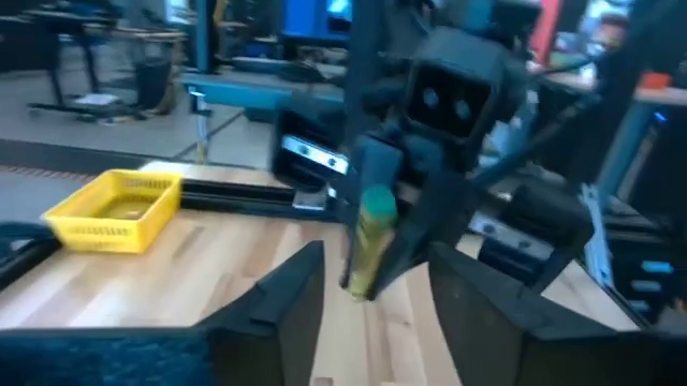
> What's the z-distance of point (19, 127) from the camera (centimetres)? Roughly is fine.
307 cm or so.
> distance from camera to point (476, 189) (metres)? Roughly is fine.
That's 0.18 m.
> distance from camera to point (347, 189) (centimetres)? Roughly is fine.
Approximately 21 cm.
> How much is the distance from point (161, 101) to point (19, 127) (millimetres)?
roughly 1229 mm
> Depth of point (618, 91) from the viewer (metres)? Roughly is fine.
Roughly 0.47 m from the viewpoint.
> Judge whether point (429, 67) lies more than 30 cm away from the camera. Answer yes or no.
No.
